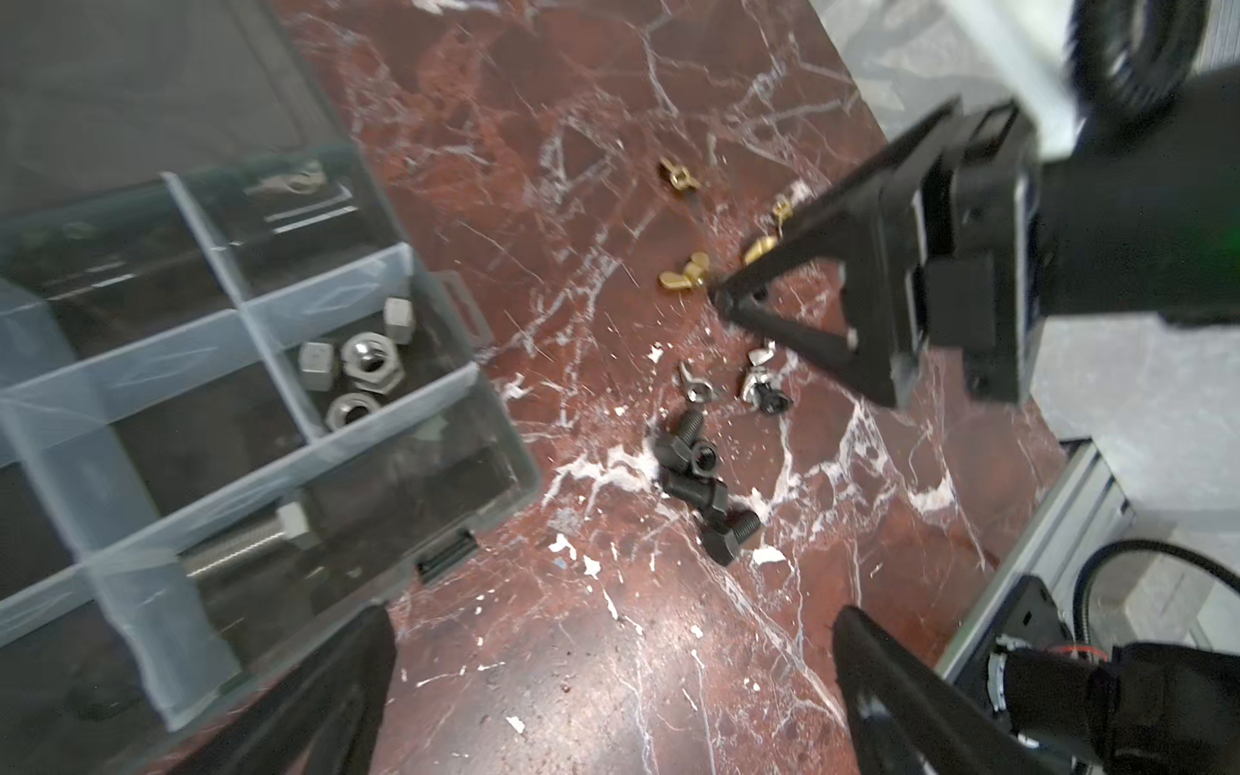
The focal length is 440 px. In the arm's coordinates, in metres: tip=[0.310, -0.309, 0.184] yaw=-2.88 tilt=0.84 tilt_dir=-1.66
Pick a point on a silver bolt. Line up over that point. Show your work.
Silver bolt: pixel (247, 543)
Spot straight below the gripper: (504, 573)
Error right in the picture ~ -0.116 m
Error up in the picture ~ 0.018 m
Picture right, in the arm's axes = (cos(yaw), sin(yaw)) = (cos(-2.88), sin(-2.88)) = (-0.966, -0.259)
Picture up, in the arm's axes = (-sin(yaw), cos(yaw)) = (0.259, -0.966)
Move = error right * picture right + error up * picture up = -0.116 * (-0.966, -0.259) + 0.018 * (0.259, -0.966) = (0.117, 0.013) m
New position = tip + move = (0.310, -0.309) + (0.117, 0.013) = (0.427, -0.296) m
Length of the move = sqrt(0.117**2 + 0.013**2) = 0.118 m
Lined up before the move (within 0.02 m)? 0.118 >= 0.02, so no
